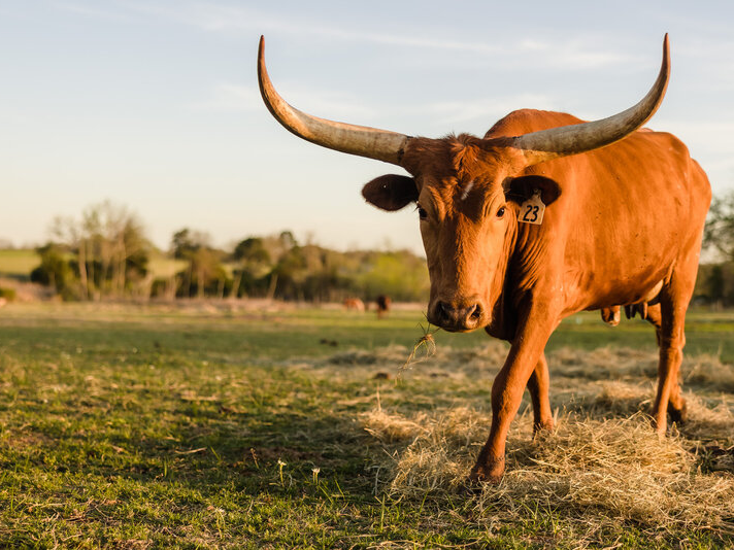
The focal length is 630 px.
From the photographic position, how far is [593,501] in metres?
3.57

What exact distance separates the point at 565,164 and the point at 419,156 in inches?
44.6

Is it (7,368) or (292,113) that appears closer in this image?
(292,113)

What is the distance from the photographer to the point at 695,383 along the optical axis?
8.62 m

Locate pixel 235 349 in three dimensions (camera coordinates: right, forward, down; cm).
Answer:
(-290, 1393, 165)

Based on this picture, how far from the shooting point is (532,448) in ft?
14.5

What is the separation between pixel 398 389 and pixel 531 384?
3.37 m

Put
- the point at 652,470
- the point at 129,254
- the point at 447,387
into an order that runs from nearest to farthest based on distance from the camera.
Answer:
the point at 652,470, the point at 447,387, the point at 129,254

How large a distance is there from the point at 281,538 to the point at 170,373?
6.51 m

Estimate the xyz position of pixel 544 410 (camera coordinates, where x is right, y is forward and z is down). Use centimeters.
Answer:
(137, 488, 105)

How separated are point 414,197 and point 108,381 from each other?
5.60 m

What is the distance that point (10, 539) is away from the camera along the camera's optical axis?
310 centimetres

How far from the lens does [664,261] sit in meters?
5.38

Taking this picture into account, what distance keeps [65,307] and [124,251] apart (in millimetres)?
17213

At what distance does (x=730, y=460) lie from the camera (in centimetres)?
445

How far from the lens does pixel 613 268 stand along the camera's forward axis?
481cm

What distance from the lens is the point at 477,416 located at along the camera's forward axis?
5489 millimetres

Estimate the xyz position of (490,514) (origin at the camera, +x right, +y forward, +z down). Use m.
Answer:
(0.68, 3.49, 1.32)

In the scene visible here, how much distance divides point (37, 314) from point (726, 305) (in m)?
48.1

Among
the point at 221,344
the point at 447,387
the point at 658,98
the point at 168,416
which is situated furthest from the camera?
the point at 221,344

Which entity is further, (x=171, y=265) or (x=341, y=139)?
(x=171, y=265)

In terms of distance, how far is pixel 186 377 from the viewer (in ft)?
29.2
